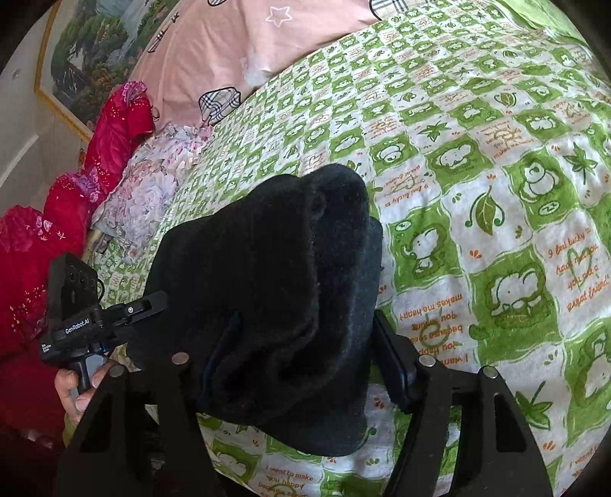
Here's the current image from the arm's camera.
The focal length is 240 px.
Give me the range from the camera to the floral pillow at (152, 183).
From the viewpoint of this photo, the floral pillow at (152, 183) is 0.557 m away.
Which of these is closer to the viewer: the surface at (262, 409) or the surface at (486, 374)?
Of the surface at (486, 374) and the surface at (262, 409), the one nearer the lens is the surface at (486, 374).
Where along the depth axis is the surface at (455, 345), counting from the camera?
From the viewpoint of this photo, the surface at (455, 345) is 0.080 m away.
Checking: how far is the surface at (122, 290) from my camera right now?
The camera is separated from the surface at (122, 290) by 0.499 m.
